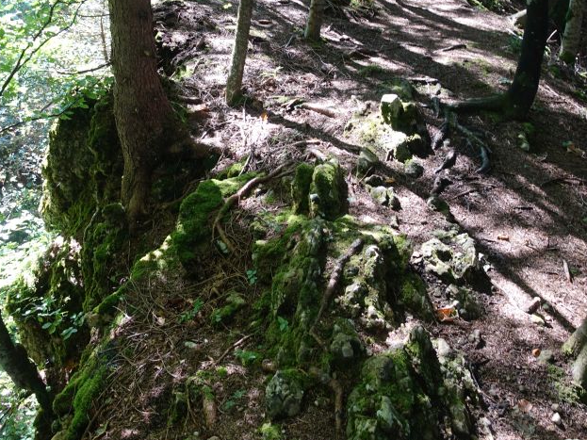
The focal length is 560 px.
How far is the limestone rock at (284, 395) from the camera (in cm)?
327.3
